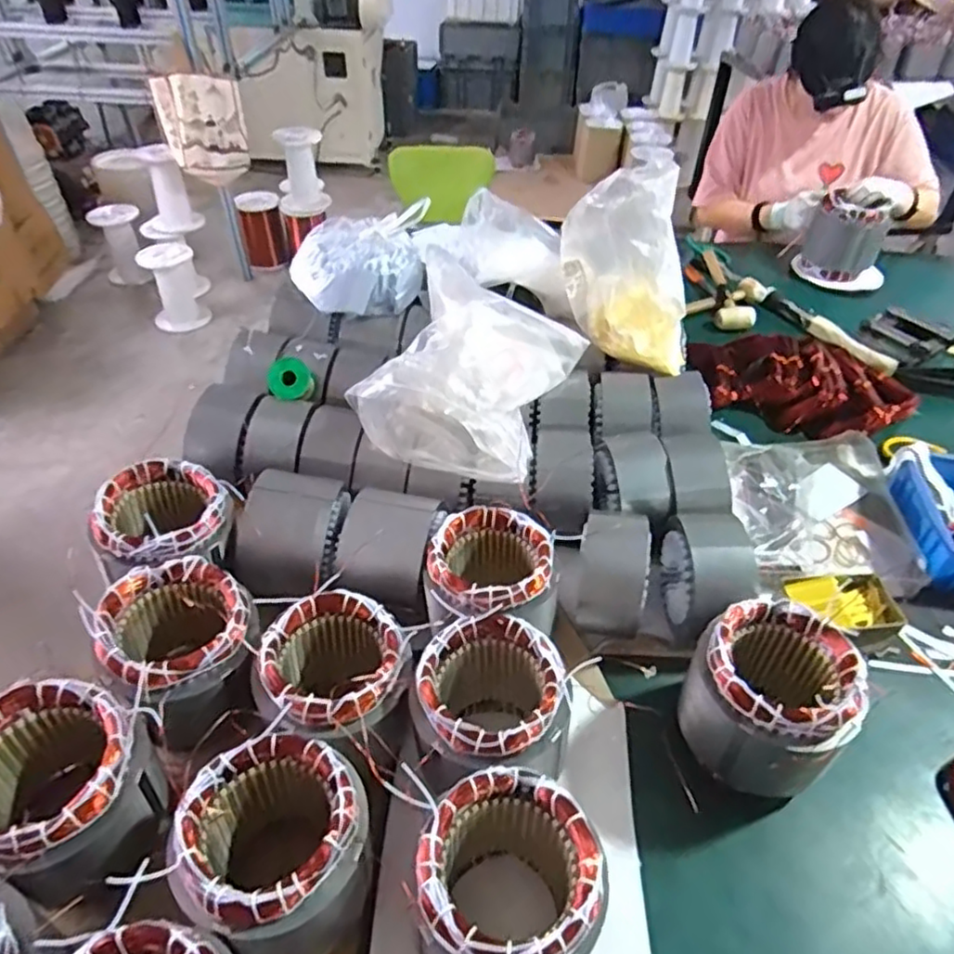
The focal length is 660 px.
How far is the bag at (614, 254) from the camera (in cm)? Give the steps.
Edges: (655, 159), (665, 375)
Physical span ≈ 32.6 cm
Span in pixels = √((665 - 655)² + (375 - 159)²) = 216 px
Depth = focal length × physical span / span in pixels = 660 × 32.6 / 216 = 99.6 cm
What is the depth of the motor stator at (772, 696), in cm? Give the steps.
Edges: (769, 597), (769, 798)
Physical span ≈ 20.9 cm
Span in pixels = 798 - 597 = 201 px
Depth = focal length × physical span / span in pixels = 660 × 20.9 / 201 = 68.6 cm
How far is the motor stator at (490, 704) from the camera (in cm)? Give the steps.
Edges: (454, 621), (453, 784)
Physical span ≈ 16.6 cm
Span in pixels = √((454 - 453)² + (784 - 621)²) = 163 px
Depth = focal length × physical span / span in pixels = 660 × 16.6 / 163 = 67.2 cm
